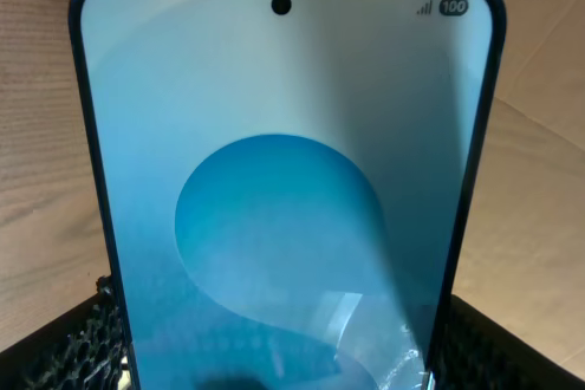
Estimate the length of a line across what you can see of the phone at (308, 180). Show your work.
Physical size ~ 7.0 cm
Edges: (96, 180), (473, 180)
Apparent size = 473 - 96 = 377 px
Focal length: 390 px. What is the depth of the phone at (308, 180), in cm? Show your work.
Distance from the camera = focal length * physical size / apparent size = 390 * 7.0 / 377 = 7.2 cm
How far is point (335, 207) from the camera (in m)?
0.074
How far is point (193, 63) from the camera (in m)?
0.066
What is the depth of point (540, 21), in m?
0.665
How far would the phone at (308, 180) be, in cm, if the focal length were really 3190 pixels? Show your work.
Distance from the camera = focal length * physical size / apparent size = 3190 * 7.0 / 377 = 59.2 cm
